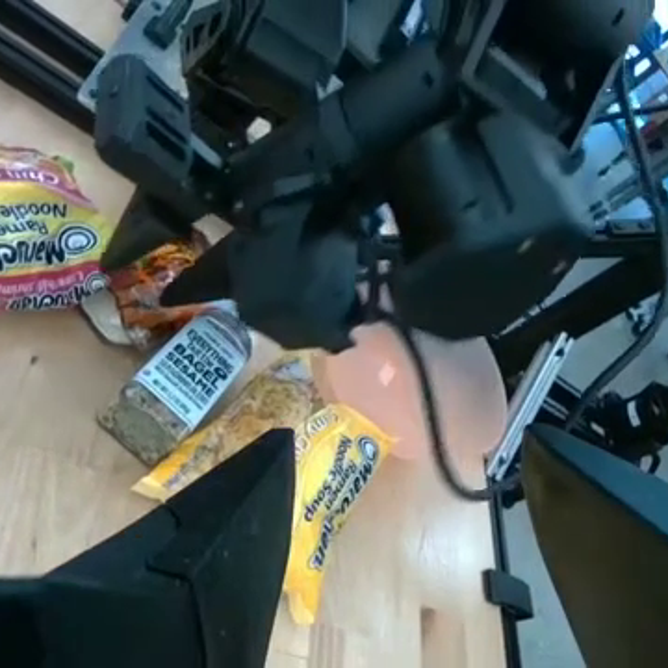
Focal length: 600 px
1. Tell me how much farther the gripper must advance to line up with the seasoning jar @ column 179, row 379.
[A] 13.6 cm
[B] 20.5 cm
B
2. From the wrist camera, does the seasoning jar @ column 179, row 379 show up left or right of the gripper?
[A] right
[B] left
B
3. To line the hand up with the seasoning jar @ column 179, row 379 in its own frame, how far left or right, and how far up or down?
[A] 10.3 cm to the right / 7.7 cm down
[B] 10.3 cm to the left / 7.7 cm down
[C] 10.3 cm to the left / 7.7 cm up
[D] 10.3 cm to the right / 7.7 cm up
B
